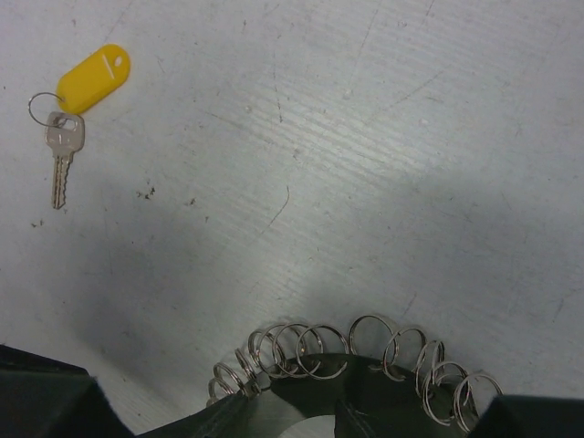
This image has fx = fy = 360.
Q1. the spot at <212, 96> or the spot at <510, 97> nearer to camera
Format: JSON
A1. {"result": "spot at <510, 97>"}

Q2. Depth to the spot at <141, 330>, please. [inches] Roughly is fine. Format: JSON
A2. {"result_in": 7}

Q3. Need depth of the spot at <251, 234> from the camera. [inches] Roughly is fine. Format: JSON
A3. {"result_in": 6}

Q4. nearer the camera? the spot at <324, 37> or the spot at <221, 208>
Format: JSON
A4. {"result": "spot at <324, 37>"}

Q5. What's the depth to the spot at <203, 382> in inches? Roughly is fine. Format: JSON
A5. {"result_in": 7}

